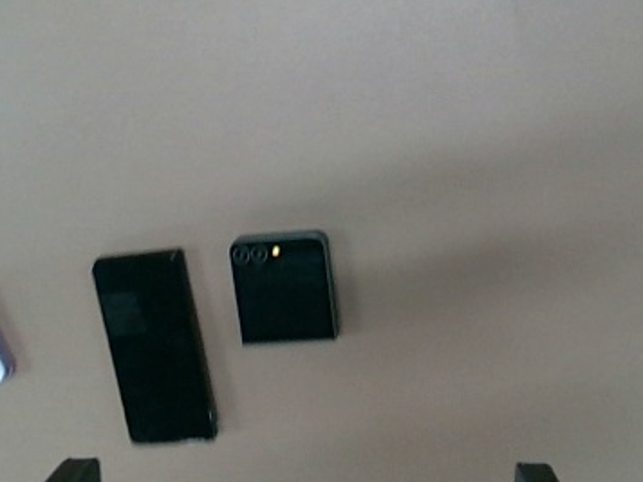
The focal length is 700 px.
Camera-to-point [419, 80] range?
47.4 cm
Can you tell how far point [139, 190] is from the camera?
52.5 cm
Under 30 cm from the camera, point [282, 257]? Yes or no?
no
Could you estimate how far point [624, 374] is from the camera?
51.6 cm
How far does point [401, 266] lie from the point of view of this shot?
51.5 cm
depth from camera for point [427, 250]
50.9 cm
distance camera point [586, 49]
45.3 cm
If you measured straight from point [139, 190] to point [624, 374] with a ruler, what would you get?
38.6 cm
